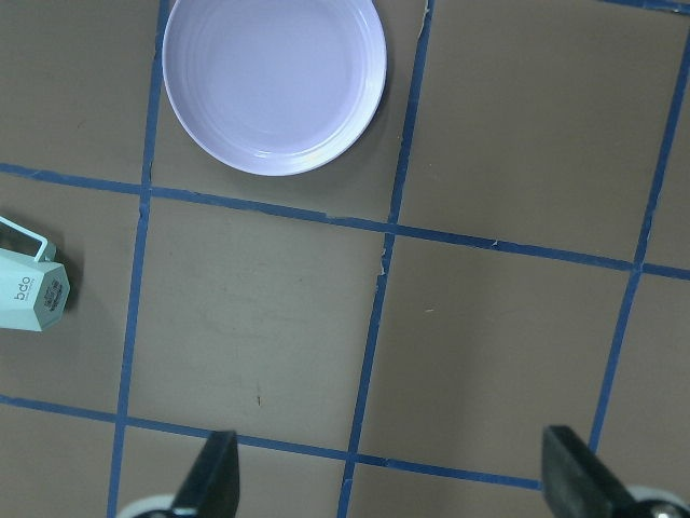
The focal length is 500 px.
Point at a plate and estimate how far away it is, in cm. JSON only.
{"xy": [274, 81], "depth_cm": 46.7}
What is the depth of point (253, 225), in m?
0.488
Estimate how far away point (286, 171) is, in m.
0.458
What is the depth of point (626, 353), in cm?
49.5
